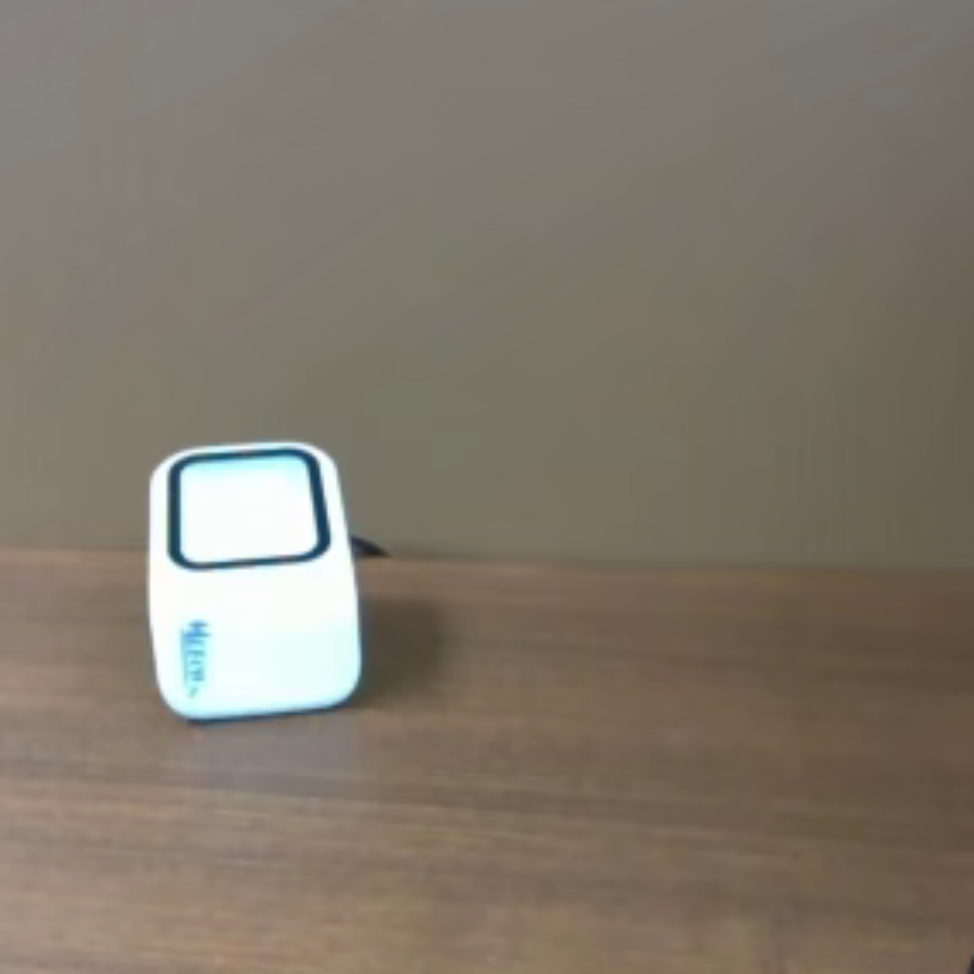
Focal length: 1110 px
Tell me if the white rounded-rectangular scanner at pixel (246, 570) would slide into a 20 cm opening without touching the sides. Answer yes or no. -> yes
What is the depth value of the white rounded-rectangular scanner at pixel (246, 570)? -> 48.3 cm
